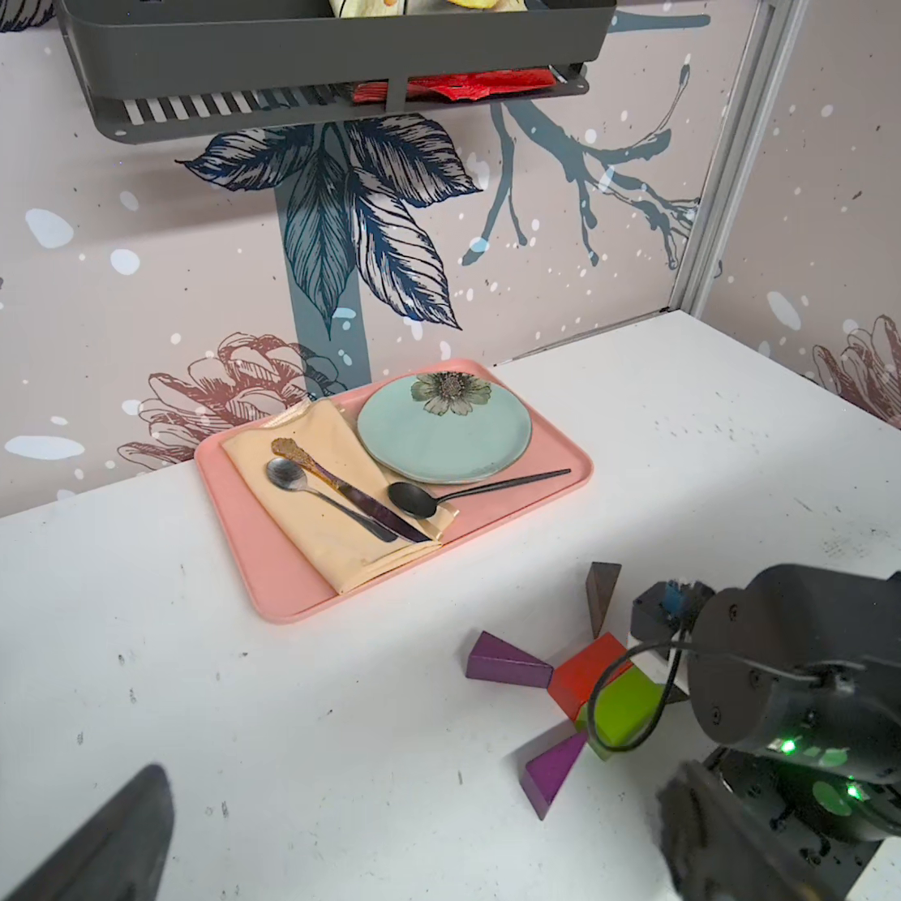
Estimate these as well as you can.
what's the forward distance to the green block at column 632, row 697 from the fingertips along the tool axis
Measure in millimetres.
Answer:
about 219 millimetres
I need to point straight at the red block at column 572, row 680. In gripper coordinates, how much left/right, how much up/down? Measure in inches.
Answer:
4.5 inches right, 8.6 inches down
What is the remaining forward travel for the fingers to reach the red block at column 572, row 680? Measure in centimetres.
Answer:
about 23.1 centimetres
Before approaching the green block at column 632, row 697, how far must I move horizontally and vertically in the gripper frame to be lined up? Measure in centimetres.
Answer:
15.5 centimetres right, 22.1 centimetres down
